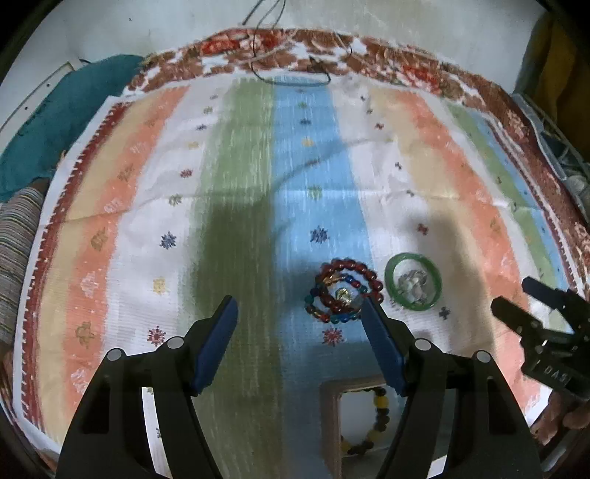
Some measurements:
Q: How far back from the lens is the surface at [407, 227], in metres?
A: 0.274 metres.
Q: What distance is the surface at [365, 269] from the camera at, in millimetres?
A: 247 millimetres.
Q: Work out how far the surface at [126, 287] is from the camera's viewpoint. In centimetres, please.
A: 21.0 centimetres.
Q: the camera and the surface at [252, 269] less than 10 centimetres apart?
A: No.
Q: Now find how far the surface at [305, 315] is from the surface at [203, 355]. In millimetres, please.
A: 158 millimetres.
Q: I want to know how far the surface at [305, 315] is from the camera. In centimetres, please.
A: 22.0 centimetres.
